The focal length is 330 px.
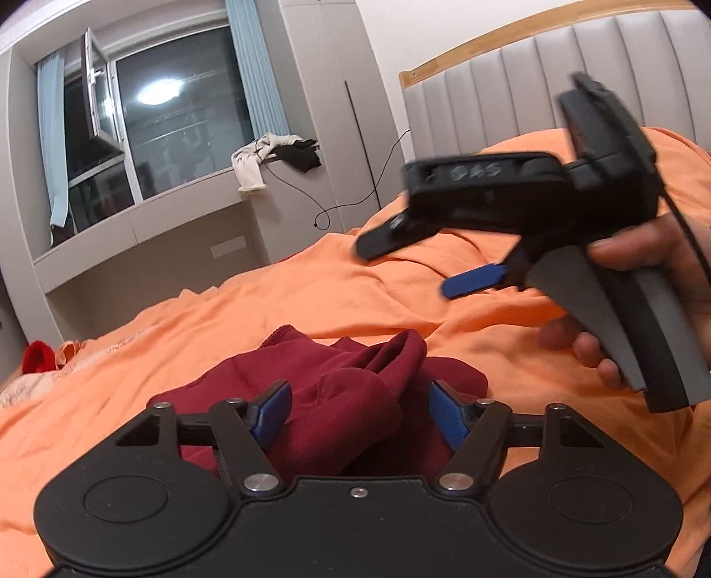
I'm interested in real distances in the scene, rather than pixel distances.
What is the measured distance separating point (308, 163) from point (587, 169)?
1836mm

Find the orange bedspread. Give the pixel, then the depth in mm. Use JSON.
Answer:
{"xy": [311, 294], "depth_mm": 512}

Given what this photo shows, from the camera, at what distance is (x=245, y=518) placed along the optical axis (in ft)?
0.169

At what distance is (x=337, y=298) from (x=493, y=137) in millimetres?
1037

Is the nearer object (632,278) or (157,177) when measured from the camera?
(632,278)

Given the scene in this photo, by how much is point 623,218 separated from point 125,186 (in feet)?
8.919

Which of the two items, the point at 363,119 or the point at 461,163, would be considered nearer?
the point at 461,163

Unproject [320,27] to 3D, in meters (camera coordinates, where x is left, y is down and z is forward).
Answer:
(0.279, -1.803, 1.543)

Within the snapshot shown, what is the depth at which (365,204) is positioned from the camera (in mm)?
1985

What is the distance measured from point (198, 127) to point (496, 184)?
2777 mm

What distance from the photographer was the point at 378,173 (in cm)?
197.3

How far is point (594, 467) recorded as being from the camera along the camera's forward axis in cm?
5.7

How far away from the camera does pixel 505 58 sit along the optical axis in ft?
2.801

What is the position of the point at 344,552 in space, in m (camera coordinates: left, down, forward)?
(0.003, 0.042, 0.046)

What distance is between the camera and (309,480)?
62mm

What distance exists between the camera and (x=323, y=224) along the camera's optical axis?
6.227 ft

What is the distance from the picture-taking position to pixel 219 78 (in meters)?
2.051

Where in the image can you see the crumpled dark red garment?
[356,400]
